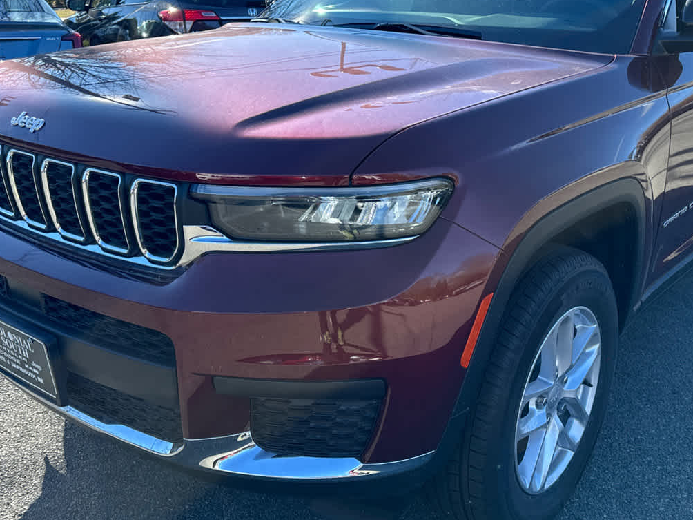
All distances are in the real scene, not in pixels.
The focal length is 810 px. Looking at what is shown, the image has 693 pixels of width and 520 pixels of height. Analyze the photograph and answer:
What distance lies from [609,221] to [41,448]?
81.3 inches

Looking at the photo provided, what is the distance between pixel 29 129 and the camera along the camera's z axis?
6.83 ft

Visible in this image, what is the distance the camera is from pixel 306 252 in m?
1.72

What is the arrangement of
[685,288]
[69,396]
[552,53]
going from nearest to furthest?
[69,396], [552,53], [685,288]

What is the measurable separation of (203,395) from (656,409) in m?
2.01

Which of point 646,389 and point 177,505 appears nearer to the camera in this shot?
point 177,505

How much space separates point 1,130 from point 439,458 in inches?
55.7

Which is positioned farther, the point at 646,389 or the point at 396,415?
the point at 646,389

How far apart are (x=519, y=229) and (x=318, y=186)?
1.68ft

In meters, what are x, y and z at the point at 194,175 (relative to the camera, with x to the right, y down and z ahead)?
(-0.32, -0.18, 1.74)

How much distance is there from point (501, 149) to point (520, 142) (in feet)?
0.27

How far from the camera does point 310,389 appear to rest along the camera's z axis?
175 cm

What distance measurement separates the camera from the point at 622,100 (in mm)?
2327

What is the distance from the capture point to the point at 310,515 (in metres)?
2.51

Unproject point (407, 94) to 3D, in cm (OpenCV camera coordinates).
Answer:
(16, -42, 202)

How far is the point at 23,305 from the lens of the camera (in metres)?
2.17

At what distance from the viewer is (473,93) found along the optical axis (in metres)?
2.04

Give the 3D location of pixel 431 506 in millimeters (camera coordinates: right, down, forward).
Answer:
(266, 760, 2502)

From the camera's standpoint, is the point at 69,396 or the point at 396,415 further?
the point at 69,396

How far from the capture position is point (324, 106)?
192 cm

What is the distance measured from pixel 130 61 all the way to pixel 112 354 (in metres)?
1.03

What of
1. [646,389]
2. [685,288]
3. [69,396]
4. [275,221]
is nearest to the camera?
[275,221]

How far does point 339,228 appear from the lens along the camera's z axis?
1.73 metres
